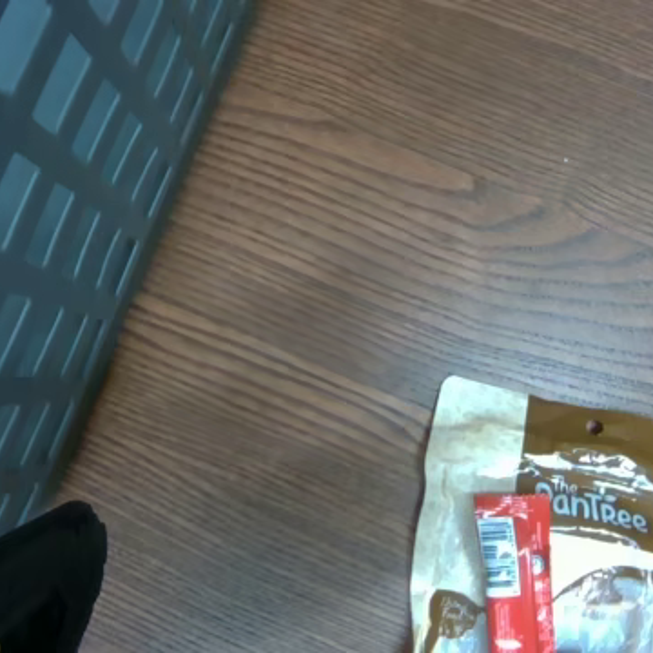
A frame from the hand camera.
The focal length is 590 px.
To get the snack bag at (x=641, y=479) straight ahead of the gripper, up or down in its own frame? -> down
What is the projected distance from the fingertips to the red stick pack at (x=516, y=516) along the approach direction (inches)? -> 5.0
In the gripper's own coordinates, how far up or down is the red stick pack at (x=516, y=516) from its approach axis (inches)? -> down by 4.6
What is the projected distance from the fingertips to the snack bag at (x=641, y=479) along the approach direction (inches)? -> 5.8
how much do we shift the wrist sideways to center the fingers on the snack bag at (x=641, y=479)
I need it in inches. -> right by 4.4
